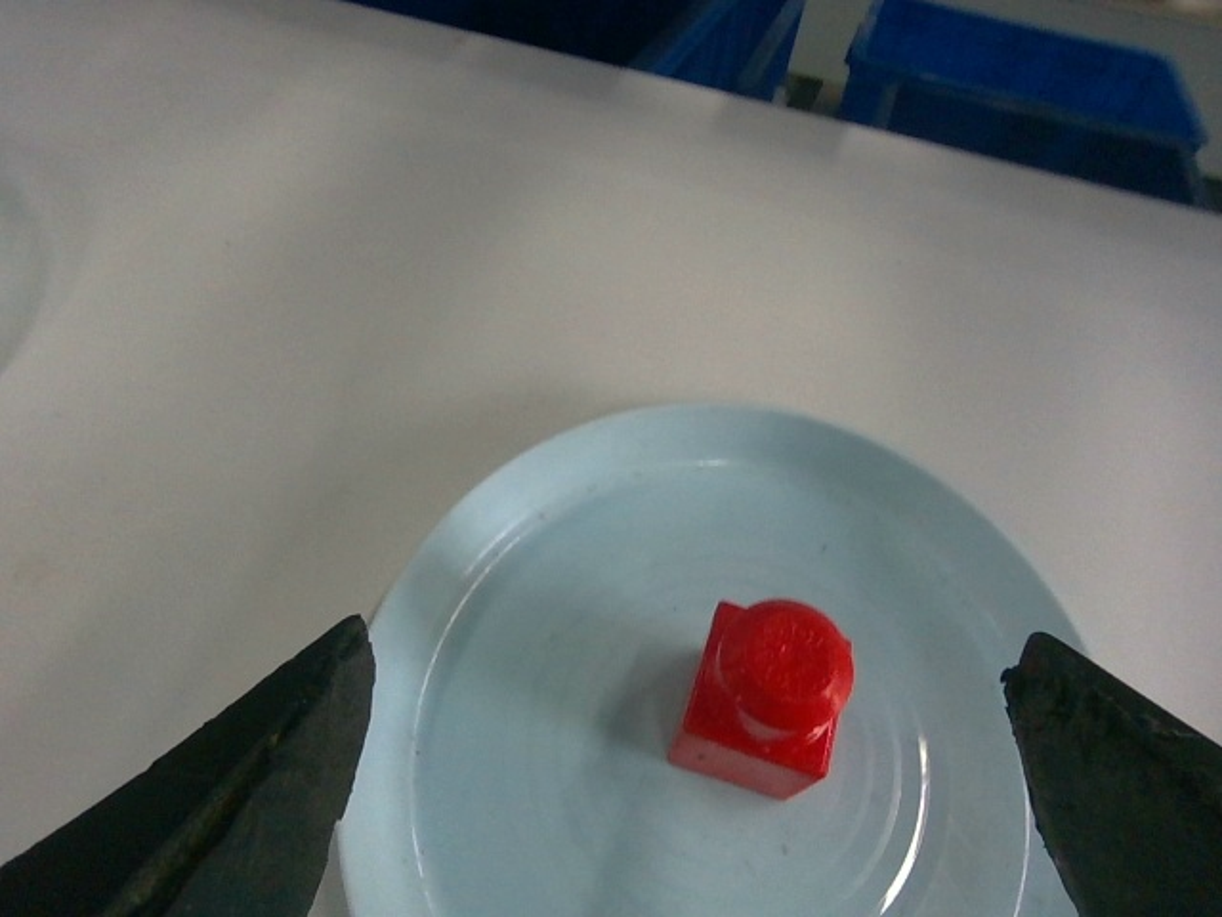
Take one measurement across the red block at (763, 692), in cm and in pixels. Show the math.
True size ≈ 3.1 cm
Edge pixels: (697, 671), (839, 717)
Apparent size = √((839 - 697)² + (717 - 671)²) = 149 px
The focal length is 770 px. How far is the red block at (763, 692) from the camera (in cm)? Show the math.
Distance from the camera = focal length · true size / apparent size = 770 · 3.1 / 149 = 16.0 cm
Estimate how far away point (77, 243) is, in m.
0.29
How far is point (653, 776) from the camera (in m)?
0.19
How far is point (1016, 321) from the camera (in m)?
0.29
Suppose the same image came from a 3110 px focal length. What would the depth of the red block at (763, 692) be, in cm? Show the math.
Distance from the camera = focal length · true size / apparent size = 3110 · 3.1 / 149 = 64.7 cm
